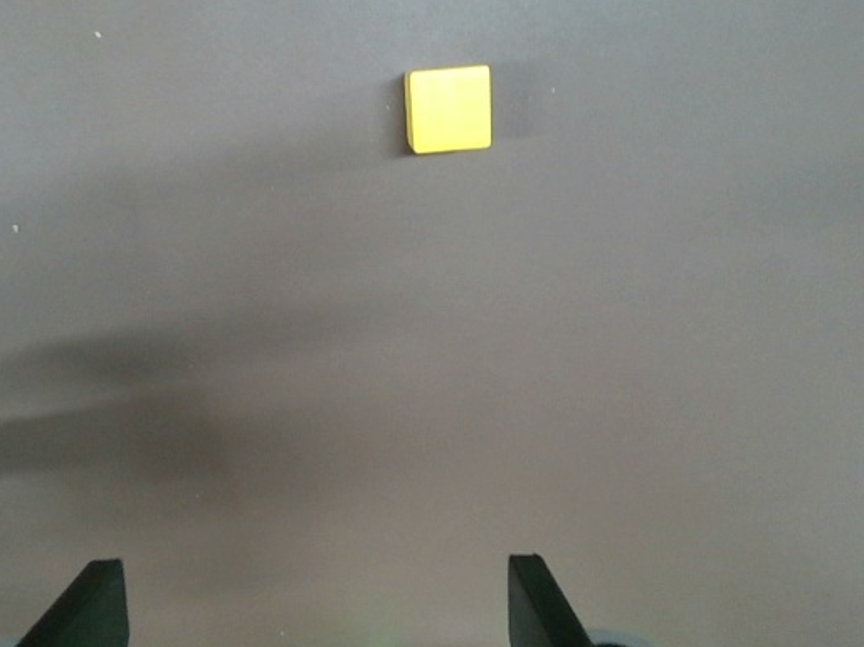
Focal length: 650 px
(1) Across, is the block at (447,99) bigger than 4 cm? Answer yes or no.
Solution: Yes.
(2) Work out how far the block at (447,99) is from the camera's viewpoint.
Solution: Approximately 41.1 cm.
